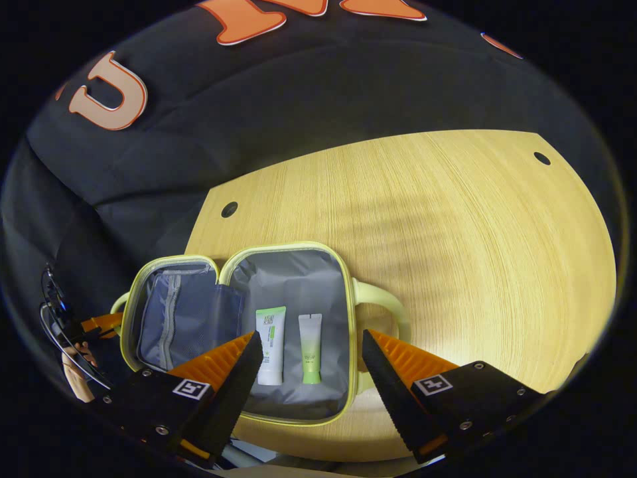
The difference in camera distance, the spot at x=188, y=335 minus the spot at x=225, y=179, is -258 millimeters.
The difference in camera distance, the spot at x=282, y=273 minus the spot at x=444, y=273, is 74 millimeters.
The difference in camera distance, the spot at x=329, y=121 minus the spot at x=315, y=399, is 181 millimeters.
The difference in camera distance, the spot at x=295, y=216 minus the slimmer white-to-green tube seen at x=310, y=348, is 173 millimeters.
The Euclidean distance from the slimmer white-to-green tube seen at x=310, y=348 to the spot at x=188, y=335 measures 240 millimeters.
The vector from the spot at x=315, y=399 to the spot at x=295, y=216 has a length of 389 millimeters.
